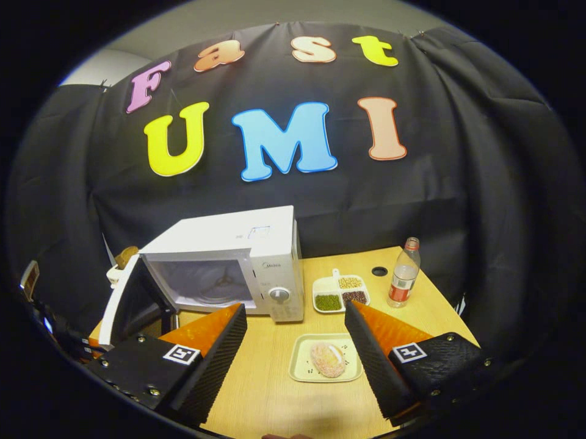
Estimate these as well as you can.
Taking depth into account, the spot at pixel (188, 203) and the spot at pixel (281, 361) are 68.2 centimetres apart.
The range from the camera to the spot at pixel (195, 275) is 61.9 centimetres.
The camera's distance to the spot at pixel (281, 361) comes out to 33.2 centimetres.
The camera's distance to the spot at pixel (188, 203) comes out to 68.8 centimetres.
The camera sees the spot at pixel (309, 250) at a depth of 76.0 centimetres.
Along the camera's viewing axis, the spot at pixel (426, 125) is 56.7 centimetres out.
